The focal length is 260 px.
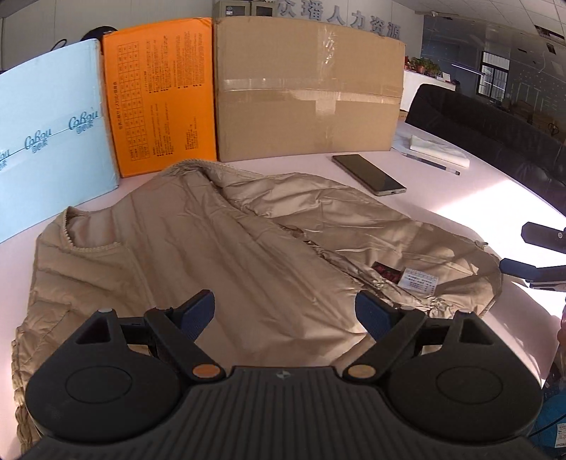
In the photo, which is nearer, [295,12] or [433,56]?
[295,12]

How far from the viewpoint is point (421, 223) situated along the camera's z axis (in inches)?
12.78

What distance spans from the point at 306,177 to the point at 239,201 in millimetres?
106

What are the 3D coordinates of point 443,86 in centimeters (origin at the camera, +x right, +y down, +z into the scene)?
(252.9, -227.5, 316.1)

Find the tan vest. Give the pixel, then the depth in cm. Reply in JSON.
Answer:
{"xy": [198, 254], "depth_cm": 25.9}

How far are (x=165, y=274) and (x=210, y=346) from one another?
0.09 m

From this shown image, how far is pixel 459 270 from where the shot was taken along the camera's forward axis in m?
0.25

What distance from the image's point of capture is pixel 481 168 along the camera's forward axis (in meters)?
0.60

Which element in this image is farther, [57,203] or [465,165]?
[465,165]

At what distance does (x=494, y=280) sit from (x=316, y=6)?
189.88 inches

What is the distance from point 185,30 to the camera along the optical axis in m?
0.33

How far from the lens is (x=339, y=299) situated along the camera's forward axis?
0.21 metres

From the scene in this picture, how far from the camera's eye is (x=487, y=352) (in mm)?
55

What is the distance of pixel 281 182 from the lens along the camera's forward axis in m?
0.36

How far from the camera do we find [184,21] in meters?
0.32

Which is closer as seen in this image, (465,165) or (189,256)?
(189,256)

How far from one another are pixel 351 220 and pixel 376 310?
218mm

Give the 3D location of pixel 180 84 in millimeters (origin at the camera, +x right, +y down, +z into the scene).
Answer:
(-180, -256, 386)
